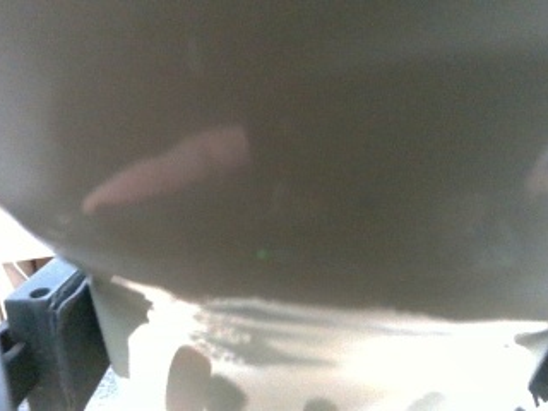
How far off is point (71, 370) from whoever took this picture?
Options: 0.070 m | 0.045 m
0.070 m
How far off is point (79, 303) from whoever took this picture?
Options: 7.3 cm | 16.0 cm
7.3 cm
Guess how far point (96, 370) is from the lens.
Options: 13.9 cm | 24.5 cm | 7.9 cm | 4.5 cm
7.9 cm
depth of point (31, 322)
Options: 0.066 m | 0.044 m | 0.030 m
0.066 m
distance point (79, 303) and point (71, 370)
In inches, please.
0.5 in.
